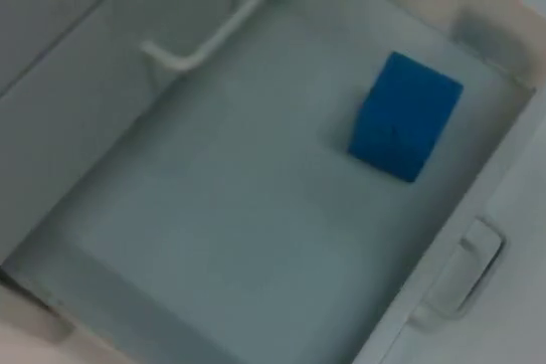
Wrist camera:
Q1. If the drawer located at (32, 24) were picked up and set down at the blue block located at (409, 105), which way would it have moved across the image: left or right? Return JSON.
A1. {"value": "right"}

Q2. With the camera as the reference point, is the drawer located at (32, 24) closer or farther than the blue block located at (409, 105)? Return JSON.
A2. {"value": "closer"}

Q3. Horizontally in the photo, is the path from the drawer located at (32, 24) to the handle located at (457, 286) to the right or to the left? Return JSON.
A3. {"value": "right"}

